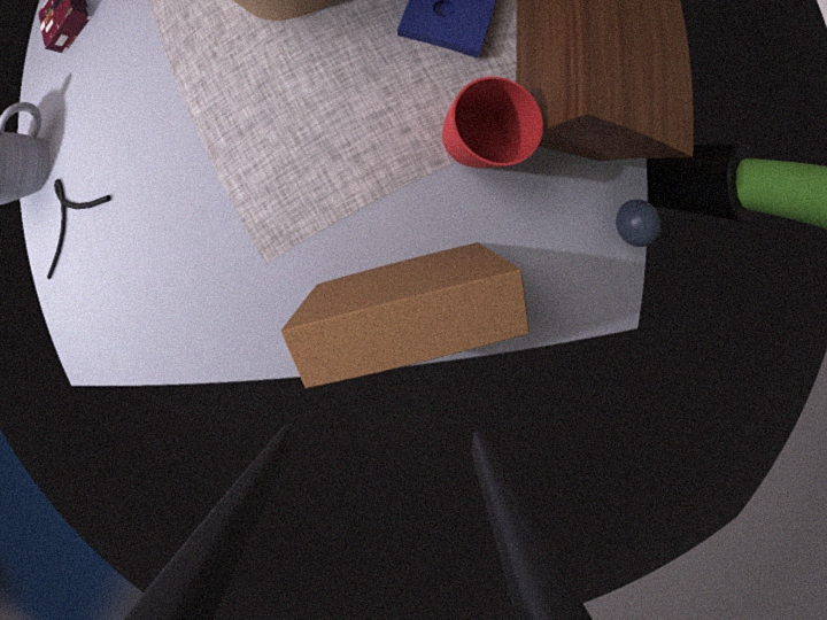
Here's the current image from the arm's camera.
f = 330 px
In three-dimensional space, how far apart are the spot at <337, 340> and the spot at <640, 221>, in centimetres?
about 23.0 centimeters
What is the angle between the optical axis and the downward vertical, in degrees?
about 20 degrees
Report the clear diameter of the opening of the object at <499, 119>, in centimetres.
about 5.0 centimeters
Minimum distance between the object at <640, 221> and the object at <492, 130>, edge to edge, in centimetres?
about 10.4 centimeters
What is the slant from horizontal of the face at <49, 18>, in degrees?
about 0 degrees
